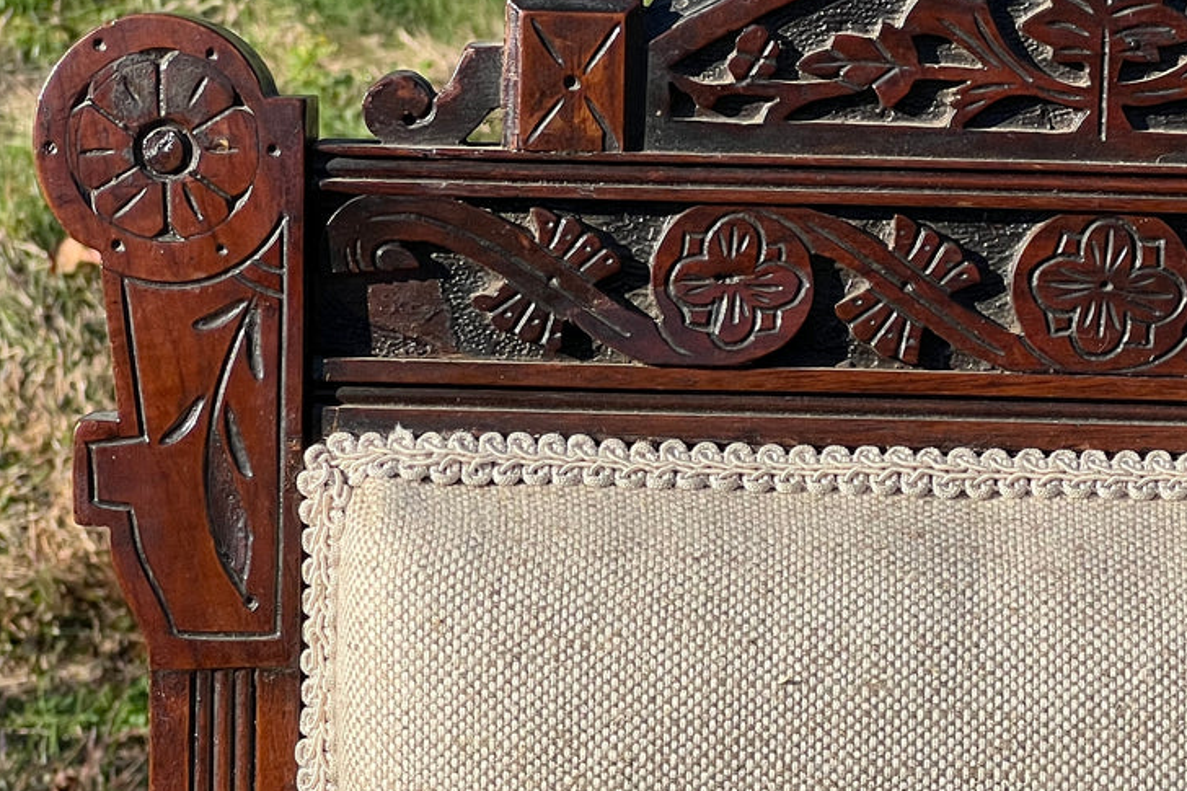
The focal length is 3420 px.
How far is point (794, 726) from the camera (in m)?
0.727
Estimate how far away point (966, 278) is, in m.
0.788
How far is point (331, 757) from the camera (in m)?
0.758
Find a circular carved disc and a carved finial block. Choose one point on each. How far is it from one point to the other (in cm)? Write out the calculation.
Circular carved disc: pixel (158, 149), depth ~ 77.0 cm
Carved finial block: pixel (574, 44), depth ~ 77.9 cm
Difference across the image ~ 9.6 cm
Depth difference = 77.9 - 77.0 = 0.9 cm
Distance = sqrt(difference across the image**2 + depth difference**2) = sqrt(9.6**2 + 0.9**2) = 9.6 cm
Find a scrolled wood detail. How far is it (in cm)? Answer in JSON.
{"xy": [1129, 289], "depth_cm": 79.1}
